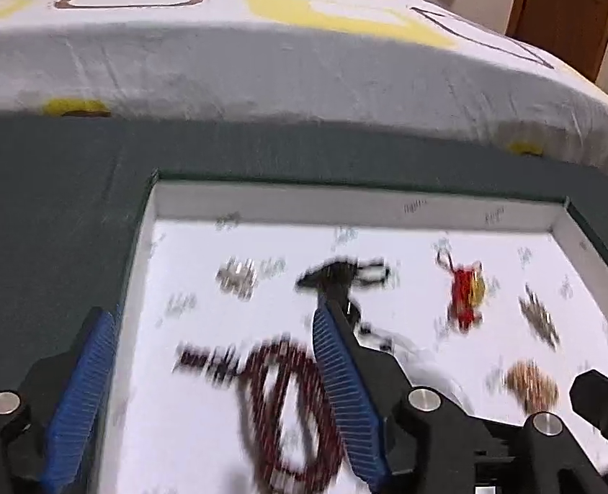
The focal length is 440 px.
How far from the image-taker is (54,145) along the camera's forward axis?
1.142 ft

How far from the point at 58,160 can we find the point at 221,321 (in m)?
0.226

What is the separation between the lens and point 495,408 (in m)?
0.213

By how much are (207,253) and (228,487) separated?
141mm

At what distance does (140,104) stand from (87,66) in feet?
0.245

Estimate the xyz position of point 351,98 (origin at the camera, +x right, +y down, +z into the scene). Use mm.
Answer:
(57, -162, 470)

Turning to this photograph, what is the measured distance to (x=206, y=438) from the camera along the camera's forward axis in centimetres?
17.6

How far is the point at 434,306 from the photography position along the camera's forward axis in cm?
26.2

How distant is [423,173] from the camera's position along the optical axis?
0.424 m

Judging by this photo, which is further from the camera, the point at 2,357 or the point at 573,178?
the point at 573,178

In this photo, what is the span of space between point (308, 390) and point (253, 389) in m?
0.026

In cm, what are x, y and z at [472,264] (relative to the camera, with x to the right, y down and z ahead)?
(11.9, 1.4, 29.6)

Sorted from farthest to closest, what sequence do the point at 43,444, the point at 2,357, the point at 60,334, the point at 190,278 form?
the point at 190,278 → the point at 60,334 → the point at 2,357 → the point at 43,444

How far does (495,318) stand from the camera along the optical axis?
26.2 centimetres

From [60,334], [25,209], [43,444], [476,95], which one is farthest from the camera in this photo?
[476,95]

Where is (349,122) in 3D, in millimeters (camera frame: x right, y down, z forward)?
(54, -136, 480)

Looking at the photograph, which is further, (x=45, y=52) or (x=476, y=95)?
(x=476, y=95)

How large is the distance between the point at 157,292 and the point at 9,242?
0.114 meters

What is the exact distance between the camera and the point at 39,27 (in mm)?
383

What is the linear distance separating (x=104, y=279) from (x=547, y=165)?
0.526 meters

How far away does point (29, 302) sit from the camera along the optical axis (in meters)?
0.212

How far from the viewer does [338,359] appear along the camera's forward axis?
0.105 metres

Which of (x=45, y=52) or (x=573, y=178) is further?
(x=573, y=178)
